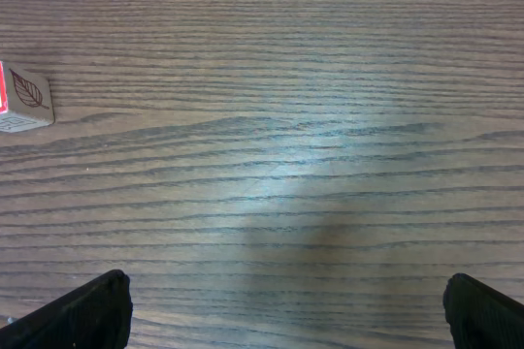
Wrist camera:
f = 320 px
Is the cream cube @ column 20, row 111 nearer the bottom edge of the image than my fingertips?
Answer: No.
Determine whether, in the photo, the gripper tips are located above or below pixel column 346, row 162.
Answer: The gripper tips appear below pixel column 346, row 162 in the photo.
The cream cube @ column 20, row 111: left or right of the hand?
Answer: I'd say left.
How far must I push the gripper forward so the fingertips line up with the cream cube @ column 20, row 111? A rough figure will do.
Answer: Estimated 10 cm.
